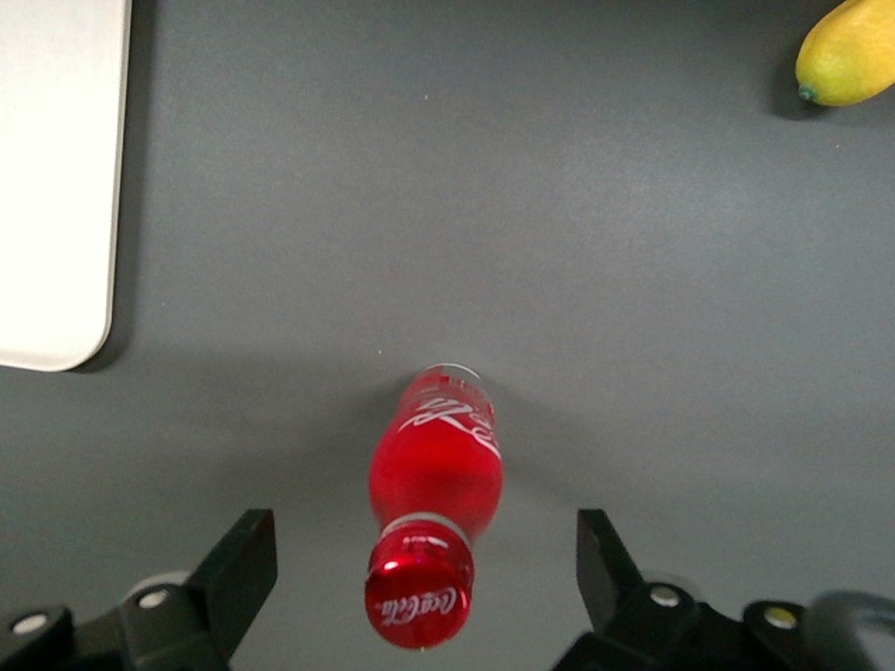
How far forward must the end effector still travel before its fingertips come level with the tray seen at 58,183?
around 152 millimeters
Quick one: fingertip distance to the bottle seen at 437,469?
around 24 millimeters
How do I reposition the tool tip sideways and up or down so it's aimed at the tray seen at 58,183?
208 millimeters left, 118 millimeters up
